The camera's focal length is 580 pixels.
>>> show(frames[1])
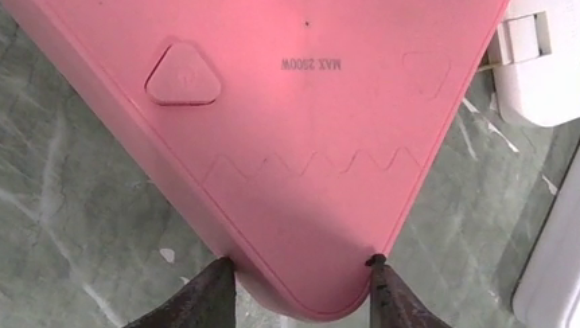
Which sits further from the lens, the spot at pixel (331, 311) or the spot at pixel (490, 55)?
the spot at pixel (490, 55)

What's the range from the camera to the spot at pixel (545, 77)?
19.7 cm

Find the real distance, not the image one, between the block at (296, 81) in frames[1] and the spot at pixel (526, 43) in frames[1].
9.6 cm

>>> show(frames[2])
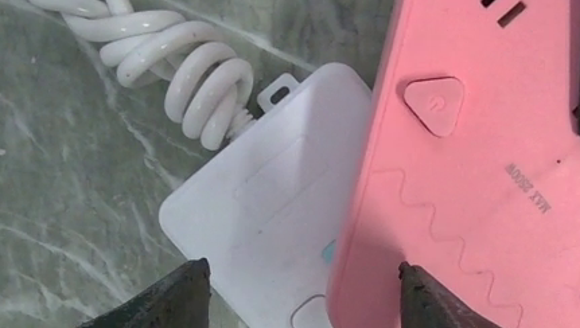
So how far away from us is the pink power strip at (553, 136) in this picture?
14.4 cm

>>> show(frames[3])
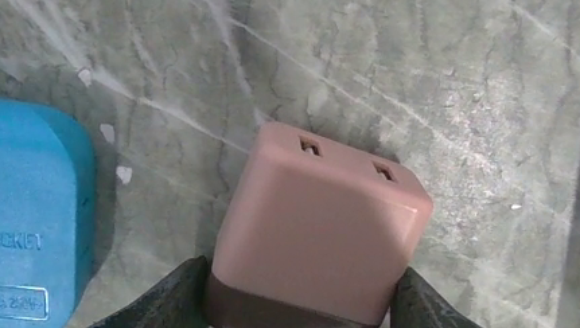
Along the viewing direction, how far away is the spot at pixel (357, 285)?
12.3 cm

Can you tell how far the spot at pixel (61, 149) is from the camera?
12.6 cm

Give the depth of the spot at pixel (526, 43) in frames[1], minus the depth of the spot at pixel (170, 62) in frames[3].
5.8 cm

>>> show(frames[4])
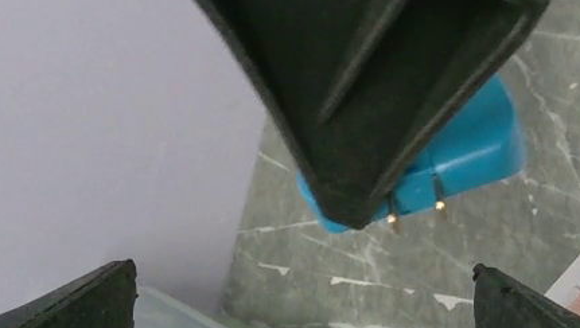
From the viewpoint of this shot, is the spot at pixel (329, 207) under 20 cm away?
yes

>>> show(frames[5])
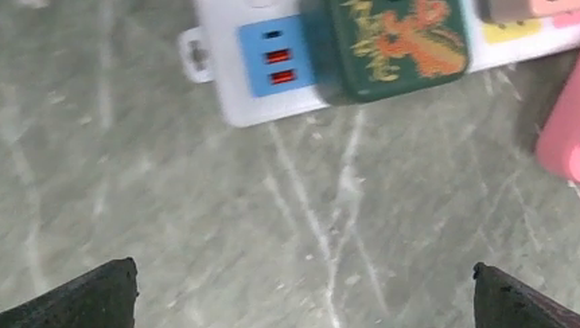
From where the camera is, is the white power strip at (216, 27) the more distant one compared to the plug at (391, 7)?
yes

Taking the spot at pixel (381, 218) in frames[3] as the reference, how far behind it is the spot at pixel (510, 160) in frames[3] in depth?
3.1 cm

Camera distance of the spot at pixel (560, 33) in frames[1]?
19.7 cm

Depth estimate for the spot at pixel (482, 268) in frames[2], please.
15.0 cm

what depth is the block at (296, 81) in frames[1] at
14.1 cm

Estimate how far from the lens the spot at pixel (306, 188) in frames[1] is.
13.9 cm

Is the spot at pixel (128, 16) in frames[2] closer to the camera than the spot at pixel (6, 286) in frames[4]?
yes

